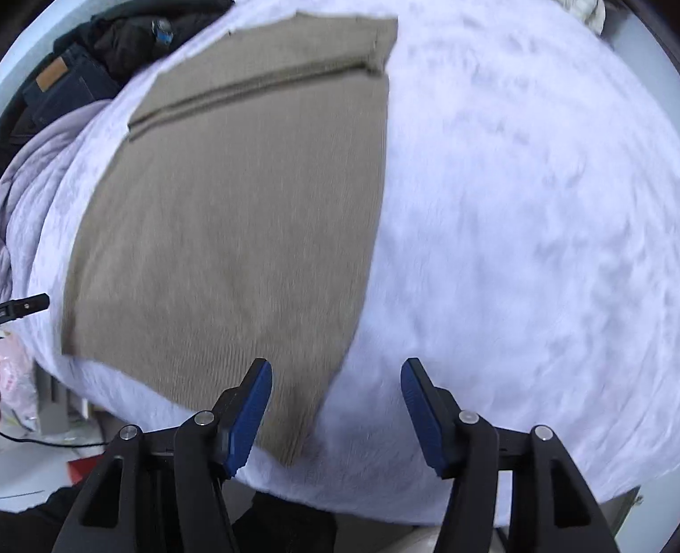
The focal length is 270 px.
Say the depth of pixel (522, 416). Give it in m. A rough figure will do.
Roughly 0.14 m from the viewpoint.
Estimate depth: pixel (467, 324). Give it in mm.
Maybe 162 mm.
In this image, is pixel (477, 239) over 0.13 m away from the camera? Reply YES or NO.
YES
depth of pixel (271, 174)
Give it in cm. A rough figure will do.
Estimated at 22 cm.
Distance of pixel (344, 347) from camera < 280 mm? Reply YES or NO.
YES
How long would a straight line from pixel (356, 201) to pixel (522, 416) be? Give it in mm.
I'd say 195 mm.
